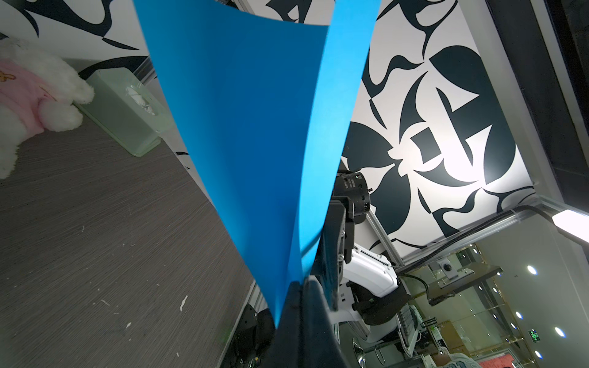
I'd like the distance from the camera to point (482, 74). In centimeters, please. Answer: ~59.6 cm.
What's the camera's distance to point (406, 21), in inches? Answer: ~23.1 in.
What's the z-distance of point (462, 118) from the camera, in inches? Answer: ~24.8 in.
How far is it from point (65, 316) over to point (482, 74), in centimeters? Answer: ~106.3 cm.
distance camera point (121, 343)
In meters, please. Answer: ~0.367 m.
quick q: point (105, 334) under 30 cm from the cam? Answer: No.
